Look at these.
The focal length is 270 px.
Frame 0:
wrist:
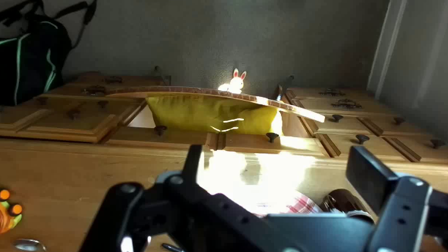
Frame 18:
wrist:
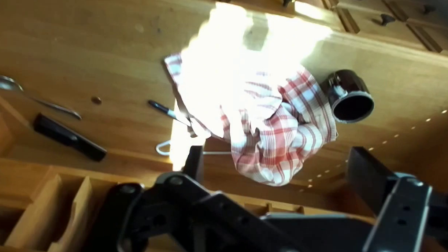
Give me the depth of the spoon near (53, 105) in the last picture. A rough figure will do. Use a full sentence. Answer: The spoon near (53, 105) in the last picture has a depth from the camera of 662 mm.
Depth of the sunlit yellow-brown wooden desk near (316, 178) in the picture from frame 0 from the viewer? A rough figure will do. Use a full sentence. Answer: The sunlit yellow-brown wooden desk near (316, 178) in the picture from frame 0 sits 575 mm from the camera.
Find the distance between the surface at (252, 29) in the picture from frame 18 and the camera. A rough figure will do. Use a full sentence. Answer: The surface at (252, 29) in the picture from frame 18 is at a depth of 490 mm.
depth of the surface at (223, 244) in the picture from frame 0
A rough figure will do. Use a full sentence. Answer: The range from the camera to the surface at (223, 244) in the picture from frame 0 is 84 mm.
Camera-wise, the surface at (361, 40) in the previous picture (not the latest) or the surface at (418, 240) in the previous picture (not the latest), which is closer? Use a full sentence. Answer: When the surface at (361, 40) in the previous picture (not the latest) and the surface at (418, 240) in the previous picture (not the latest) are compared by distance to the camera, the closer is the surface at (418, 240) in the previous picture (not the latest).
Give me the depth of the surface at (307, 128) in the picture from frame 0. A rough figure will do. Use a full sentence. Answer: Along the camera's viewing axis, the surface at (307, 128) in the picture from frame 0 is 681 mm out.
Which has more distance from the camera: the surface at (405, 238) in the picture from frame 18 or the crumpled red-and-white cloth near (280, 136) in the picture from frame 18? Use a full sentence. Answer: Of the two, the crumpled red-and-white cloth near (280, 136) in the picture from frame 18 and the surface at (405, 238) in the picture from frame 18, the farther is the crumpled red-and-white cloth near (280, 136) in the picture from frame 18.
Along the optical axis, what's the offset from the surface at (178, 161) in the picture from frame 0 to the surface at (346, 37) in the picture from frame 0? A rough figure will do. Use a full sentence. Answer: Depth-wise, the surface at (346, 37) in the picture from frame 0 exceeds the surface at (178, 161) in the picture from frame 0 by 482 mm.
